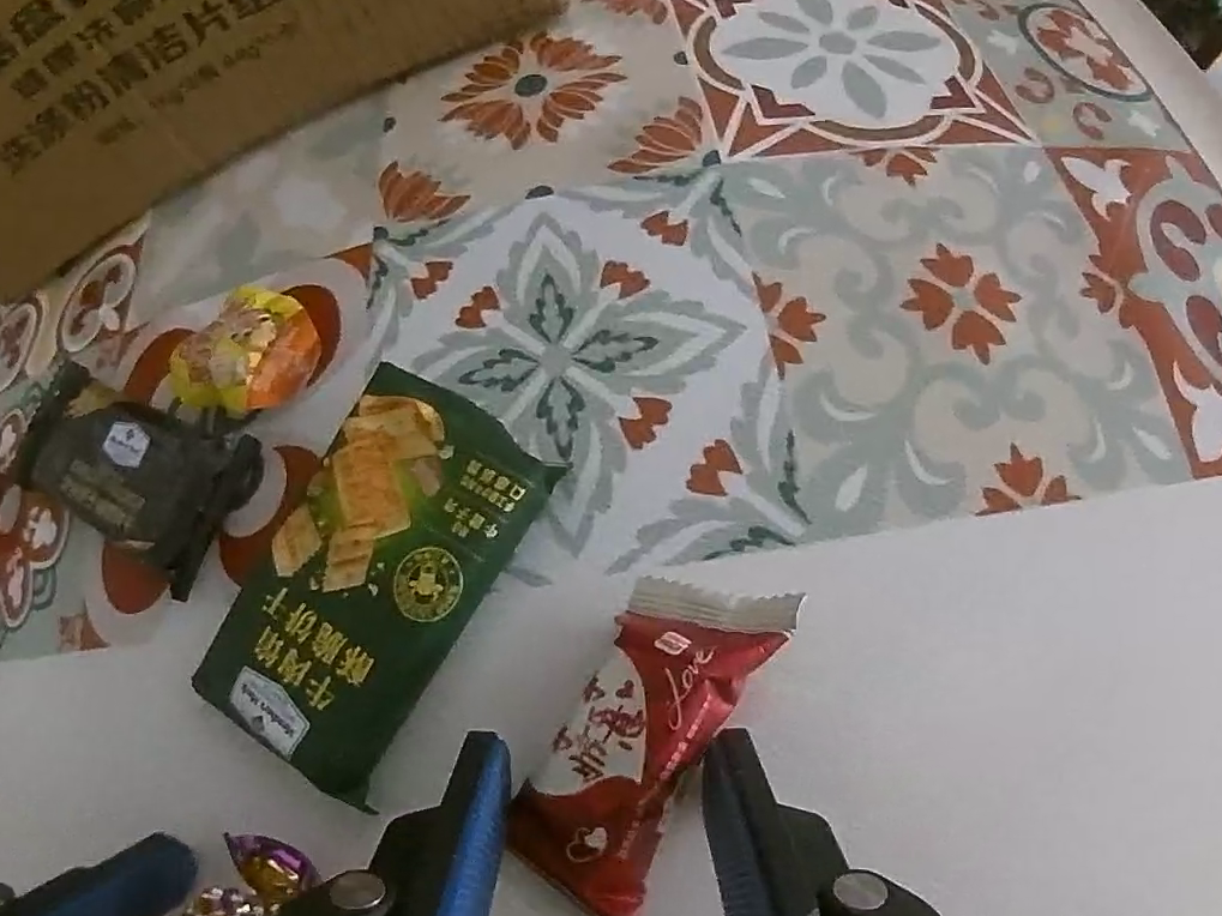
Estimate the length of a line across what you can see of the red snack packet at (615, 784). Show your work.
Real span ≈ 5.7 cm
Edges: (560, 888), (717, 595)
Apparent span = √((717 - 560)² + (888 - 595)²) = 332 px
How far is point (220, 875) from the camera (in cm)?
13.7
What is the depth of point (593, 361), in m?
0.154
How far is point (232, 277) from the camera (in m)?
0.183
